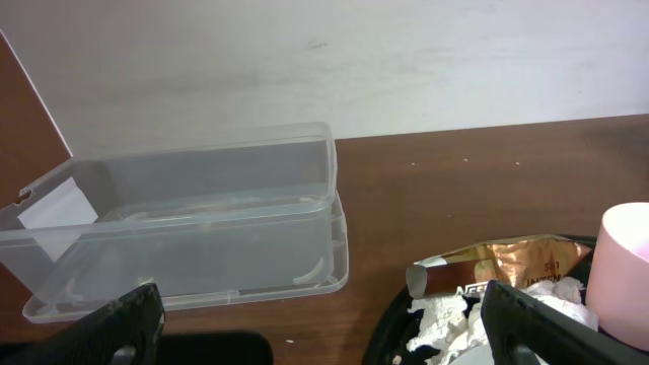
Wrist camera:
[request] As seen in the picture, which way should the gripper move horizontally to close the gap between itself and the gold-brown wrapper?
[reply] right
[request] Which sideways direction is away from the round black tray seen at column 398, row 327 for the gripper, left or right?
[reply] left
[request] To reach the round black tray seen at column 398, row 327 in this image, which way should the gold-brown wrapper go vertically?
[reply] down
